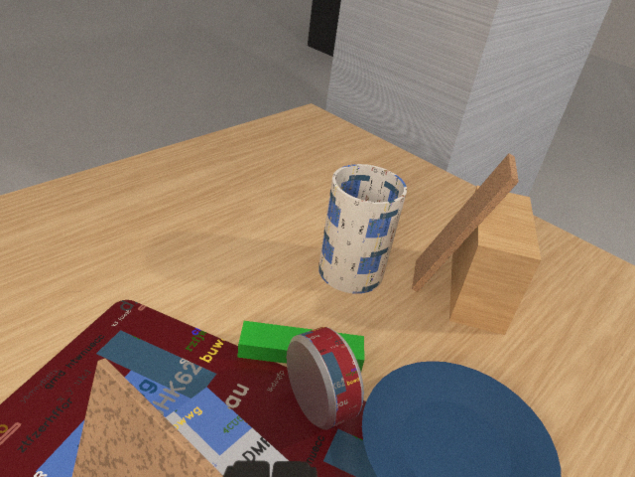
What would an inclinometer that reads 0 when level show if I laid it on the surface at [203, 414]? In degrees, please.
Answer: 0
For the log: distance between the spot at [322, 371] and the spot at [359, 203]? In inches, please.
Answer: 8
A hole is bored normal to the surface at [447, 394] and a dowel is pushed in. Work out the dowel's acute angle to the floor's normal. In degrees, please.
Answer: 24
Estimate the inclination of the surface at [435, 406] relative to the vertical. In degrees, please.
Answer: 89
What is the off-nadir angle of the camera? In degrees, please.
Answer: 54
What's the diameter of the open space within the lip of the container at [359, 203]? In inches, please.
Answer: 3
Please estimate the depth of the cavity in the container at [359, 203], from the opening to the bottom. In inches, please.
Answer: 5
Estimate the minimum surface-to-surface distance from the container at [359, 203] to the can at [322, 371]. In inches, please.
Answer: 5
